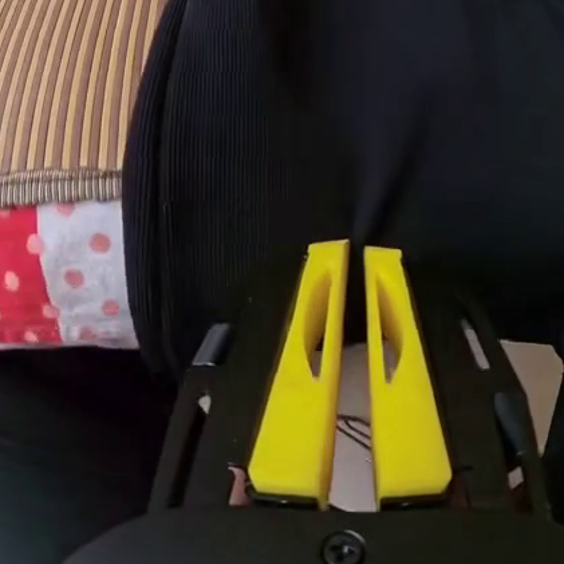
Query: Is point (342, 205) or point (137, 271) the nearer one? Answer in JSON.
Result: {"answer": "point (137, 271)"}
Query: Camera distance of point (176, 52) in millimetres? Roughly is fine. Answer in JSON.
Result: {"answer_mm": 160}
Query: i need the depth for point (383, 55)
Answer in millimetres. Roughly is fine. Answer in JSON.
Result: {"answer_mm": 201}
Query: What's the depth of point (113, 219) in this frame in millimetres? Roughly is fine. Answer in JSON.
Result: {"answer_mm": 170}
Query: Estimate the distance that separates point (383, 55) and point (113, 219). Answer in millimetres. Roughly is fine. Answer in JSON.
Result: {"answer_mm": 181}
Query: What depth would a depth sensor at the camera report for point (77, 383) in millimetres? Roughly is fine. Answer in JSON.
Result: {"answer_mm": 229}
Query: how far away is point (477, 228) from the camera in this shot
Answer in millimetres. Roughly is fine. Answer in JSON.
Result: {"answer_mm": 226}
